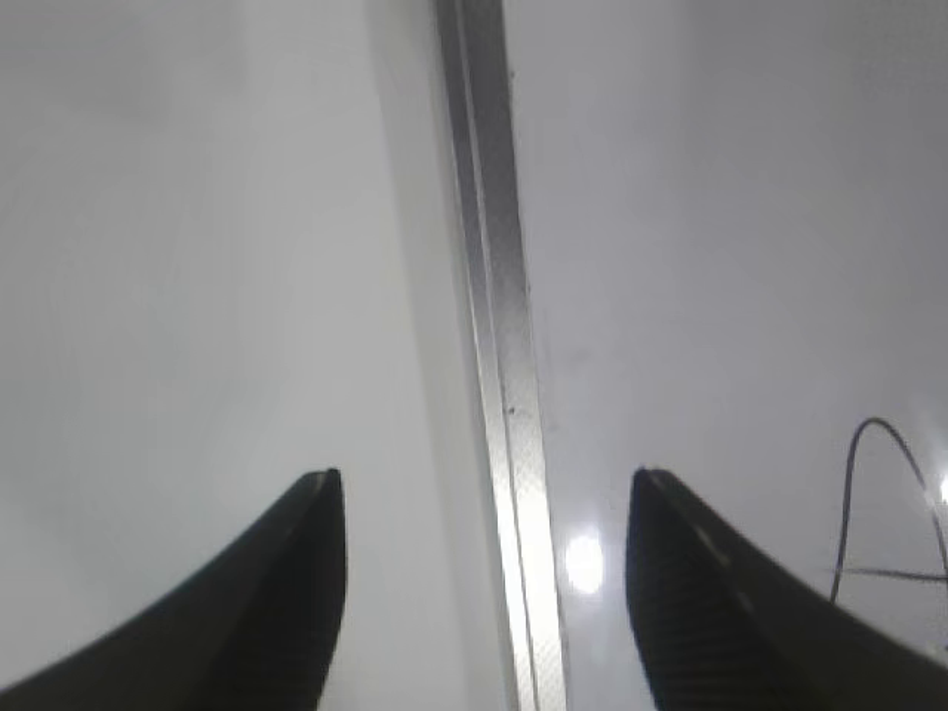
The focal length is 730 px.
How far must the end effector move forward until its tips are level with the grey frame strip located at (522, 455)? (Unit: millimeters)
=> 107
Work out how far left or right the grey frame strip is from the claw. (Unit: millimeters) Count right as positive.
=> 12
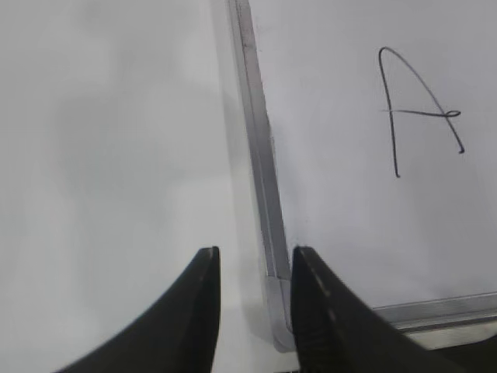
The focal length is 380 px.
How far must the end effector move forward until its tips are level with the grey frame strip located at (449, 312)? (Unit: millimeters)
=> 123
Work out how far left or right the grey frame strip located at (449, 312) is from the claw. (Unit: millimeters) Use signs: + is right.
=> 140
